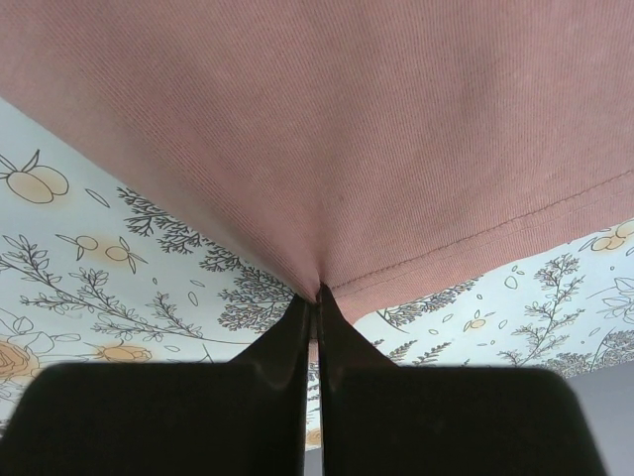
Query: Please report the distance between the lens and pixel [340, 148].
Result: Approximately 10.4 centimeters.
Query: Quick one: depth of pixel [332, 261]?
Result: Pixel [332, 261] sits about 13.6 centimeters away.
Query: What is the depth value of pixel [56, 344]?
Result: I'd say 15.6 centimeters.
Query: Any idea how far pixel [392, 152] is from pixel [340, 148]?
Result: I get 1.5 centimeters.
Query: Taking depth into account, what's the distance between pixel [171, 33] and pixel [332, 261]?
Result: Close to 8.3 centimeters.
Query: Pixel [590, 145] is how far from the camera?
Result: Pixel [590, 145] sits about 11.4 centimeters away.
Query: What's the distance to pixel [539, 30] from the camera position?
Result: 8.9 centimeters or so.
